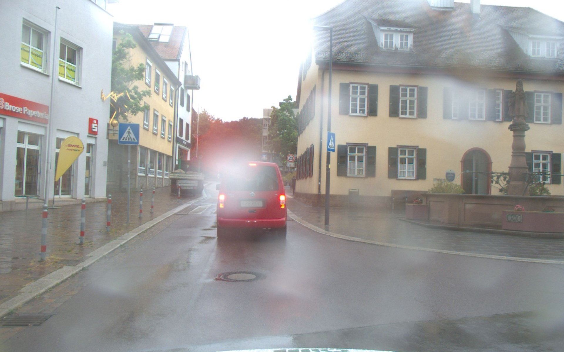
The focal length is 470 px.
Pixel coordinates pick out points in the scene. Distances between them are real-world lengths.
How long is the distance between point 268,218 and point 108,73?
1471 cm

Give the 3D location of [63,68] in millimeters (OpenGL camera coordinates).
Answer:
(-9023, 4040, -19207)

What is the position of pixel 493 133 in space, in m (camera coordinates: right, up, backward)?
(10.93, 2.00, -25.03)

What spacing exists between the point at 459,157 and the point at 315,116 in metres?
7.86

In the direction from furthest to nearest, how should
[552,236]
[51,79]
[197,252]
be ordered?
[51,79], [552,236], [197,252]

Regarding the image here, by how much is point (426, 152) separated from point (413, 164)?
34.0 inches

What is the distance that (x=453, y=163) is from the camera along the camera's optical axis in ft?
80.6

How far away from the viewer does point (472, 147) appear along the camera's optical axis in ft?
81.8

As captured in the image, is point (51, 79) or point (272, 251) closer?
point (272, 251)

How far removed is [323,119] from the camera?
24.7 metres

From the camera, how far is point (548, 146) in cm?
2517

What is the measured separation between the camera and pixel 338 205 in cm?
2429

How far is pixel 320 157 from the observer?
961 inches

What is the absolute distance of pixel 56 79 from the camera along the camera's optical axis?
16.1 metres

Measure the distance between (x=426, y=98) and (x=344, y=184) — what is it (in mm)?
6111

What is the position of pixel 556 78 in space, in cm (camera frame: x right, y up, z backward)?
(1419, 475, -2492)

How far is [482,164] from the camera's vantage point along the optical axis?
26193 millimetres

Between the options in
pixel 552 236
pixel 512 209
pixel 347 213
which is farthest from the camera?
pixel 347 213

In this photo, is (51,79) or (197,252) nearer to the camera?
(197,252)

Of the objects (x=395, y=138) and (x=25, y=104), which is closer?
(x=25, y=104)

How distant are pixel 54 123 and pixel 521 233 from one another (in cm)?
1647

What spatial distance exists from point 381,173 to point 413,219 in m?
7.87

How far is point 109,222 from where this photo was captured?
458 inches
